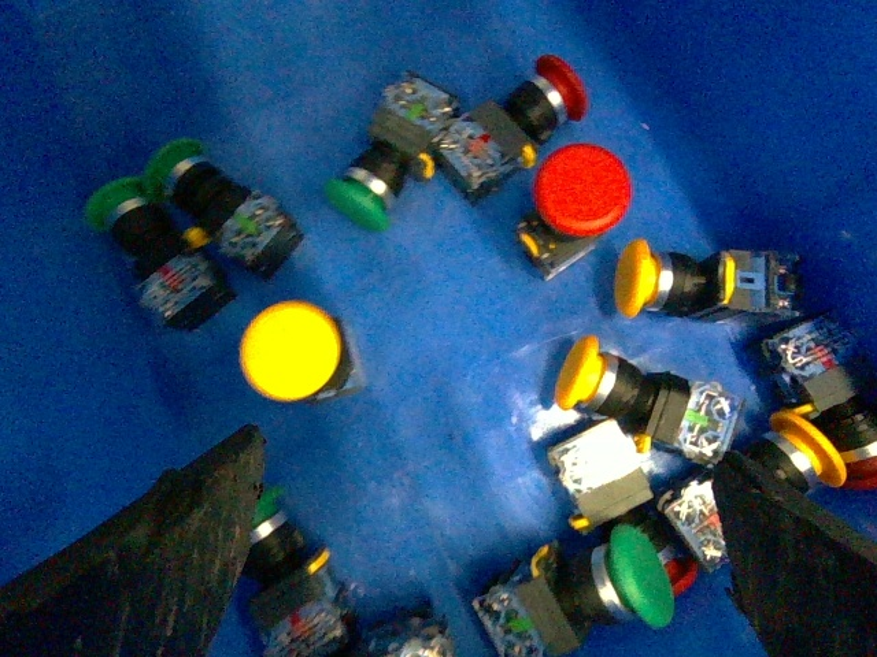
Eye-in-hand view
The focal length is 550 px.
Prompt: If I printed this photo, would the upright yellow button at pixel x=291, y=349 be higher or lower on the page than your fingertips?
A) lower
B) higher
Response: B) higher

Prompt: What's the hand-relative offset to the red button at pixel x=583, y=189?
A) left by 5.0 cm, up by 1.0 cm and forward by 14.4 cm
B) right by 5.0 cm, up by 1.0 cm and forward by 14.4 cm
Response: B) right by 5.0 cm, up by 1.0 cm and forward by 14.4 cm

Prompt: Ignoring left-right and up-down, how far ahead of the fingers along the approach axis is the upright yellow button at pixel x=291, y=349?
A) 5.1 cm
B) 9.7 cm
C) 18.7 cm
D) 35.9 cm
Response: B) 9.7 cm

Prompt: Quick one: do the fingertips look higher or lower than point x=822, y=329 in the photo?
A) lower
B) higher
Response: A) lower

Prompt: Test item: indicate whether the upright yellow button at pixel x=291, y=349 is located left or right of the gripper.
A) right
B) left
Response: B) left

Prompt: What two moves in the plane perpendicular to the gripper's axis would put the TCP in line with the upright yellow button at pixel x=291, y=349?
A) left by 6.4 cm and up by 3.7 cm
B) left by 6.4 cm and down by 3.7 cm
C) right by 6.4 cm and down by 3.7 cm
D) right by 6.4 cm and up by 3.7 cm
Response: B) left by 6.4 cm and down by 3.7 cm

